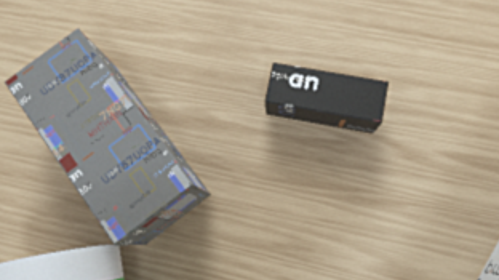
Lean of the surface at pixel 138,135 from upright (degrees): 90°
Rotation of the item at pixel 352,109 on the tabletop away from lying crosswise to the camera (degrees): 12°
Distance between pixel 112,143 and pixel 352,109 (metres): 0.110 metres
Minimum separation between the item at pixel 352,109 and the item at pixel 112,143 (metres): 0.048 metres
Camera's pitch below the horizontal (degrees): 75°
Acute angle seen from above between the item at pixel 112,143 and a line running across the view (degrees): 53°
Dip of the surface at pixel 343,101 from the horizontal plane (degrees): 0°
